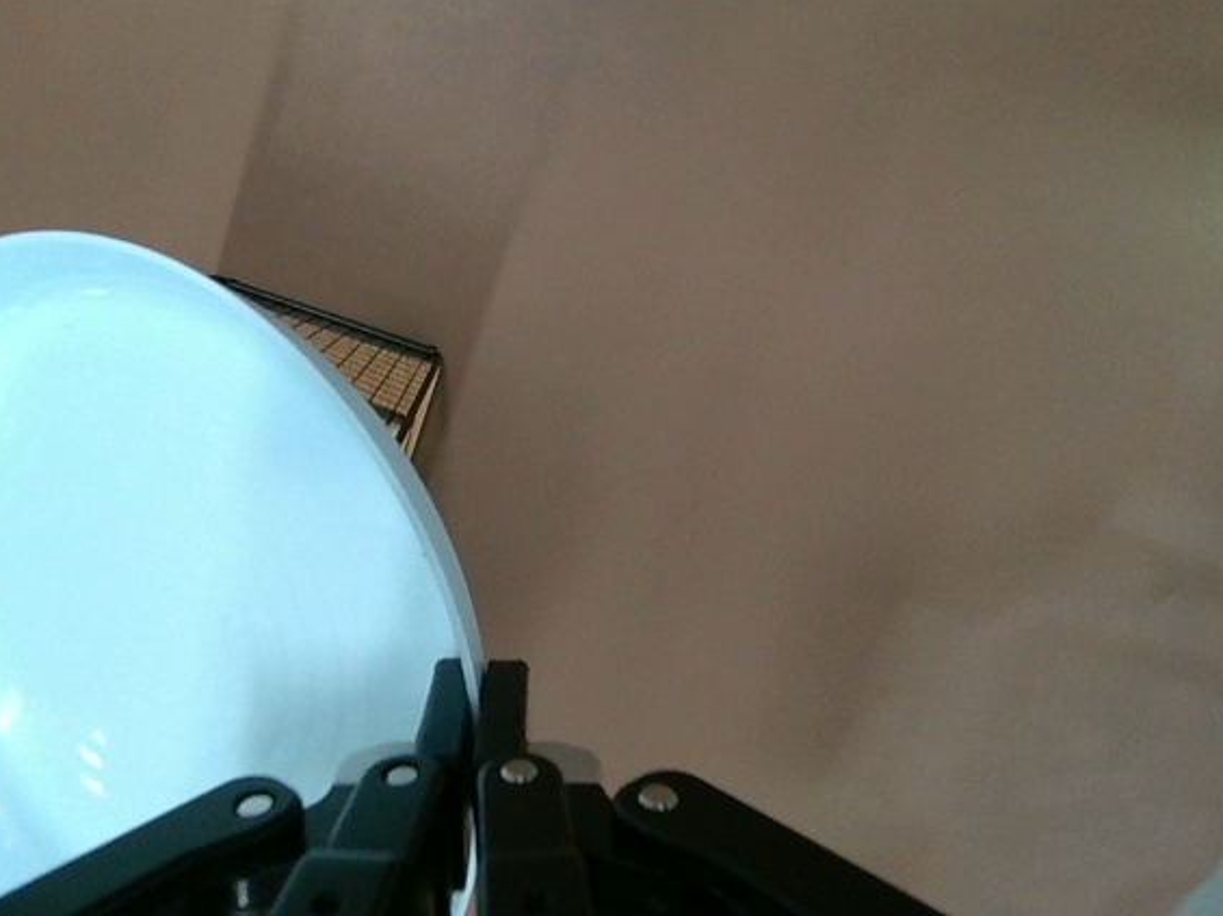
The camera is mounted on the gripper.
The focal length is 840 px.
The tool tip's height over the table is 40.7 centimetres.
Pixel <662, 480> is 0.0 centimetres above the table.
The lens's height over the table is 54.6 centimetres.
